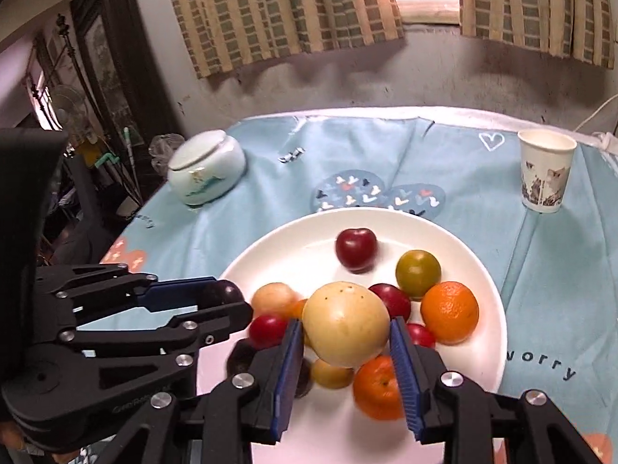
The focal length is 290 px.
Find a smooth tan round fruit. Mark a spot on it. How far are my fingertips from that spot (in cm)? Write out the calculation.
Where the fingertips would meet: pixel (351, 332), depth ≈ 12.9 cm
Smooth tan round fruit: pixel (346, 320), depth ≈ 11.4 cm
Forward = object depth - fingertip depth = 11.4 - 12.9 = -1.5 cm
Right of the fingertips ≈ -0.2 cm
Down from the fingertips ≈ -1.0 cm
Distance = √(forward² + right² + down²) = √((-1.5)² + (-0.2)² + (-1.0)²) = 1.8 cm
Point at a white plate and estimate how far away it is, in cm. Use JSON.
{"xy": [333, 453], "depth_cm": 16.9}
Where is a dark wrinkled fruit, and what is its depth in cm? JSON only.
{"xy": [218, 293], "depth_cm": 16.6}
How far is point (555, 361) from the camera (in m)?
0.175
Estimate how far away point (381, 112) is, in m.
0.491
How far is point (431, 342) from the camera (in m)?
0.189
